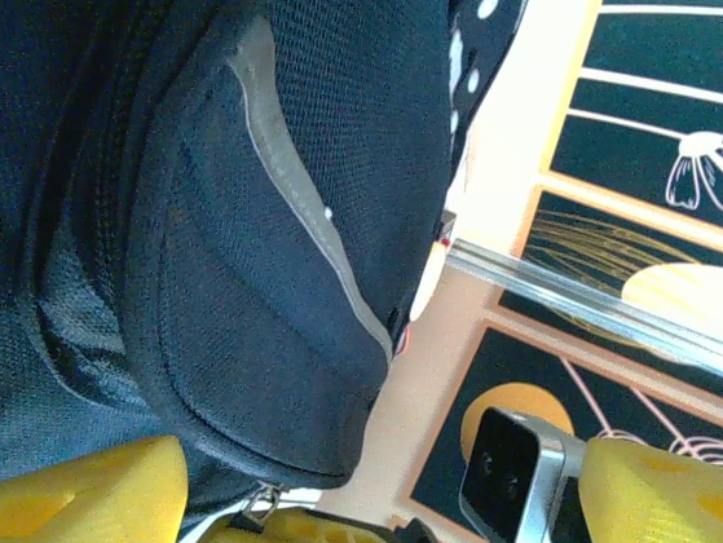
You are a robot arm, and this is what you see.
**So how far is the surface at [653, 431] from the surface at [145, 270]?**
Around 88.4 centimeters.

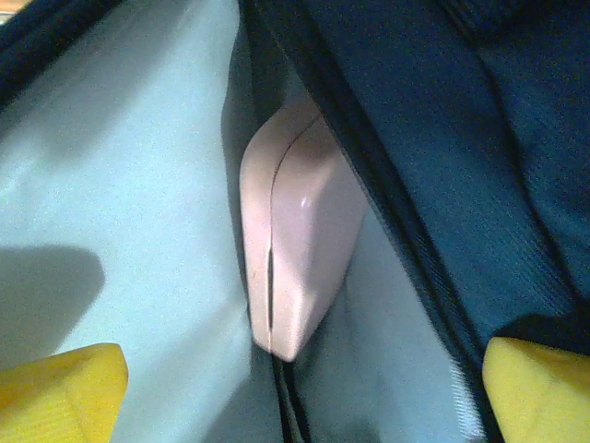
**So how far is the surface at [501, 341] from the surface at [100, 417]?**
Around 9.5 centimeters.

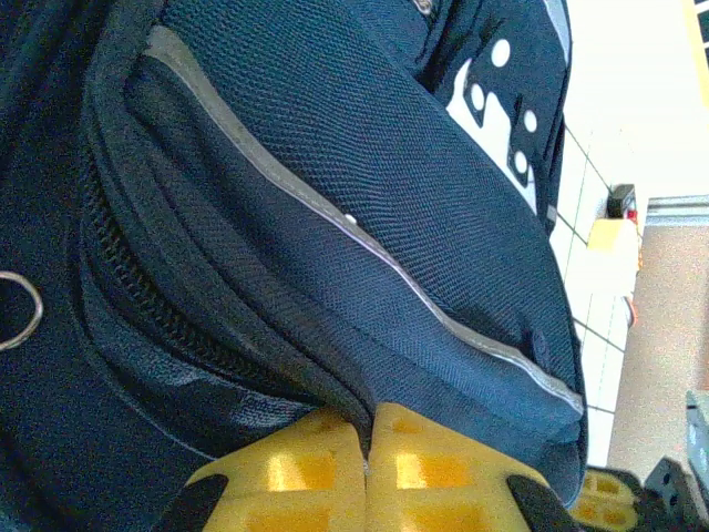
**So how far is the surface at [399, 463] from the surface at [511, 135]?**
Around 25.5 centimeters.

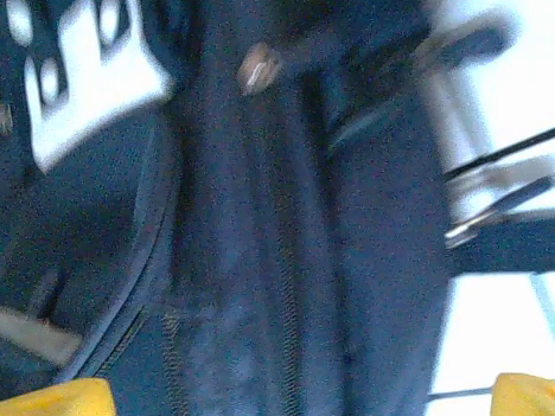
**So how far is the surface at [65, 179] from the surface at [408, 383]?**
Around 19.0 centimeters.

